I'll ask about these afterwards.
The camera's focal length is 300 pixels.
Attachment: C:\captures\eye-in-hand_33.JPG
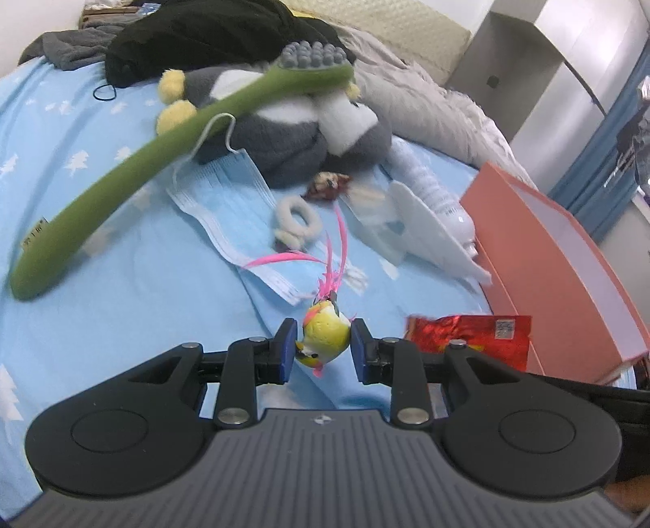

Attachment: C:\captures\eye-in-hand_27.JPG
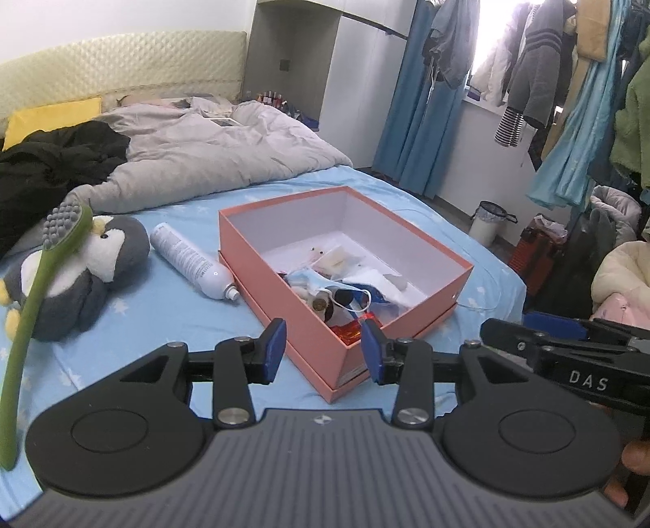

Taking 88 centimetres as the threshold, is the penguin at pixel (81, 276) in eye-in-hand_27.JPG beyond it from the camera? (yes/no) no
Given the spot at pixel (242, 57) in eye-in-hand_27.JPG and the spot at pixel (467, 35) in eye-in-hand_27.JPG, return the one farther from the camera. the spot at pixel (242, 57) in eye-in-hand_27.JPG
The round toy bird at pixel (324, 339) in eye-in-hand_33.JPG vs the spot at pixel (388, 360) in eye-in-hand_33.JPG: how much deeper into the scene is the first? 4.5 centimetres
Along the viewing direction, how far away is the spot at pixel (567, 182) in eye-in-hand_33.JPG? 181.3 centimetres
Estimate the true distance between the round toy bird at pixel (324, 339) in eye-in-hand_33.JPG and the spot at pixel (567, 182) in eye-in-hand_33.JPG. 264.6 centimetres
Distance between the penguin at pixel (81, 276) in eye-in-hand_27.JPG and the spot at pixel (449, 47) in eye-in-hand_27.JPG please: 161.5 centimetres
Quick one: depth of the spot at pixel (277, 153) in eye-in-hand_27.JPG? 96.6 centimetres
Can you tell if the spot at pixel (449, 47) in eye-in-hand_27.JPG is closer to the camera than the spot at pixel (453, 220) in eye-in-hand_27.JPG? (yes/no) yes
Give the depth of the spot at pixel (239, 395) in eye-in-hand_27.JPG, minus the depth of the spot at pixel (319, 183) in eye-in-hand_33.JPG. -27.7 centimetres
